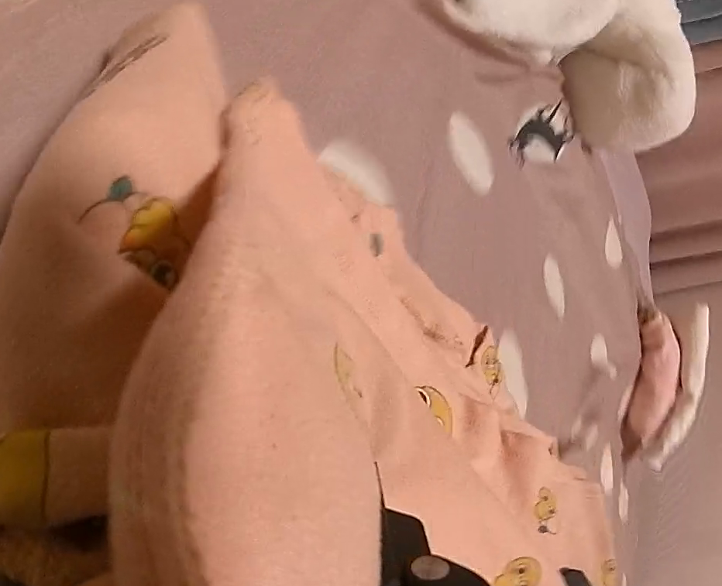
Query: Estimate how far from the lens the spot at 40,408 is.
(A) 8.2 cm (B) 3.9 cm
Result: (A) 8.2 cm
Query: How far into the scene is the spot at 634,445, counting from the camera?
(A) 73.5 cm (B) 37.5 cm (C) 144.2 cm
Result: (A) 73.5 cm
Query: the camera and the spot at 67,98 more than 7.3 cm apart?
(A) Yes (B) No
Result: (A) Yes
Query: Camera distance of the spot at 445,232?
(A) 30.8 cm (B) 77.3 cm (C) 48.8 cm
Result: (A) 30.8 cm
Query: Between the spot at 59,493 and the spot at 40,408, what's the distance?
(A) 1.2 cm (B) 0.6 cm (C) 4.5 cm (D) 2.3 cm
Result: (D) 2.3 cm
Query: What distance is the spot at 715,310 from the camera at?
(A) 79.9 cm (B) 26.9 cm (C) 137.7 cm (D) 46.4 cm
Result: (C) 137.7 cm
